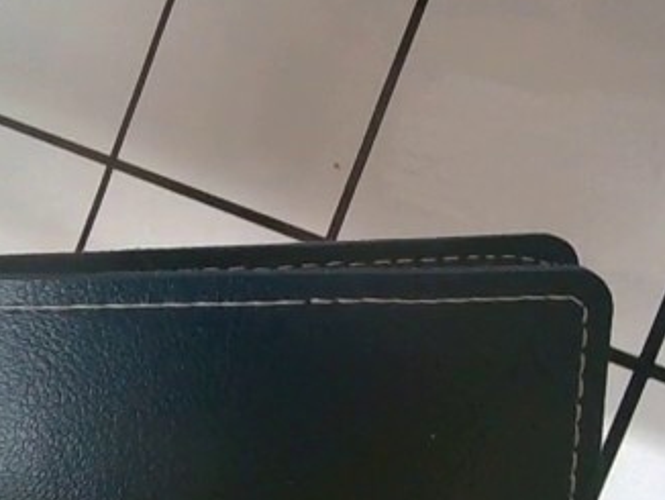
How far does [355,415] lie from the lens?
8.7 centimetres

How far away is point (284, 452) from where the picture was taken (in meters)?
0.087

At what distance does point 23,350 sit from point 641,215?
17.2cm

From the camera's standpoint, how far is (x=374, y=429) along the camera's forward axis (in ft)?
0.287

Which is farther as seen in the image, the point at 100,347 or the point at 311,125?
the point at 311,125

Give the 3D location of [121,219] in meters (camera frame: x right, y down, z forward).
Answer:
(-0.077, -0.011, 0.295)

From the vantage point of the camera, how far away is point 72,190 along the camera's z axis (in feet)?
1.013

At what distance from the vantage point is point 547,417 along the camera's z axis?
0.089 meters

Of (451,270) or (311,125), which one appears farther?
(311,125)

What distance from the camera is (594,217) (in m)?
0.218

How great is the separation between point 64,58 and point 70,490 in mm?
270

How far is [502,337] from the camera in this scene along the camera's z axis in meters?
0.088

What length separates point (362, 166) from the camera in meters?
0.254

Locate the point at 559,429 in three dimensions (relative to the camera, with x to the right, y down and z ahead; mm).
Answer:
(25, 20, 89)

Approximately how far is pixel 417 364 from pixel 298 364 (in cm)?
1.3

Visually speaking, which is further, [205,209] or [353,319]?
[205,209]

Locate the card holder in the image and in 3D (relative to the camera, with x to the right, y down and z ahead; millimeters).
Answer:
[262, 411], at (-8, 18, 87)
